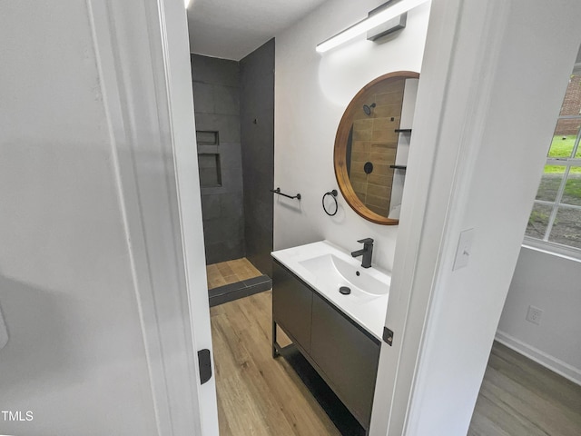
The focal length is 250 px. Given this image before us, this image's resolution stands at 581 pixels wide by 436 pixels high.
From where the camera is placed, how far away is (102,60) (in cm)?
28

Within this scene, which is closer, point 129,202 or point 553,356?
point 129,202

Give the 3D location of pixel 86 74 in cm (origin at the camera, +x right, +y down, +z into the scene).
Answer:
(-22, -16, 27)

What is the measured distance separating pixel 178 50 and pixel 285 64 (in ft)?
6.55

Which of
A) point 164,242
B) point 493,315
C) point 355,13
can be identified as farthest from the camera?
point 355,13

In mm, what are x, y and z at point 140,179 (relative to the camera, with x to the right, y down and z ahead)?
(-195, -50, 328)

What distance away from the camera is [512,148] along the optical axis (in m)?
0.74

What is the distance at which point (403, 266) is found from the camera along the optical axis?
0.78 m

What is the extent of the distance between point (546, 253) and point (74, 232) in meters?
2.52

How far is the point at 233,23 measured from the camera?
1896 mm

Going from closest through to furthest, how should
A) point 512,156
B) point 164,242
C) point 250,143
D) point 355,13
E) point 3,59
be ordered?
point 3,59, point 164,242, point 512,156, point 355,13, point 250,143

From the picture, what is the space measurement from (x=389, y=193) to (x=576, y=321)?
1556 mm

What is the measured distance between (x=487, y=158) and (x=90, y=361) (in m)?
0.95

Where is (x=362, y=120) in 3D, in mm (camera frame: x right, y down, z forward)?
(432, -584, 1514)

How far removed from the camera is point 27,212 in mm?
279

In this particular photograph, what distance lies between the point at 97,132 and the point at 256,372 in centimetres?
184

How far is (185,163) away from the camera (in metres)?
0.38

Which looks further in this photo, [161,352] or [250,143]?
[250,143]

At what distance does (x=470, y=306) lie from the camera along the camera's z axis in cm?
90

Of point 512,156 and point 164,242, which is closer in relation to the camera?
point 164,242

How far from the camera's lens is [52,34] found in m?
0.25

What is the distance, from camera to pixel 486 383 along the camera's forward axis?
65.7 inches

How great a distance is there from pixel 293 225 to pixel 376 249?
0.91 m
